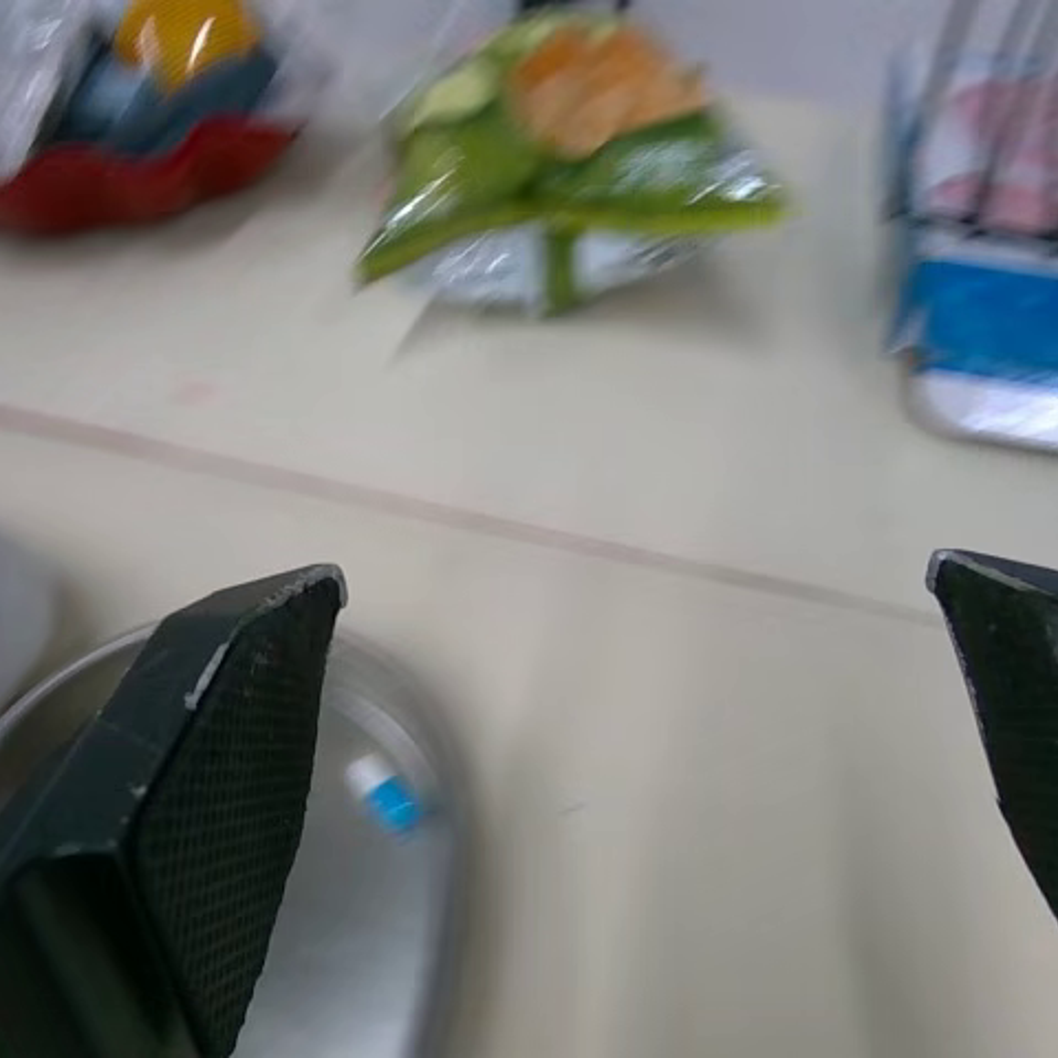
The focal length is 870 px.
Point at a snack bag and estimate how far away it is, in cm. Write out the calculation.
Location: (571, 164)
Endpoints: (376, 234), (707, 95)
Size in the image = √((707 - 376)² + (234 - 95)²) = 359 px
Actual size ≈ 12.7 cm
Distance = focal length · actual size / size in the image = 870 · 12.7 / 359 = 30.8 cm
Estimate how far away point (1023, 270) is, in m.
0.31
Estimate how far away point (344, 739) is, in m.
0.20
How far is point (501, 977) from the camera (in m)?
0.17
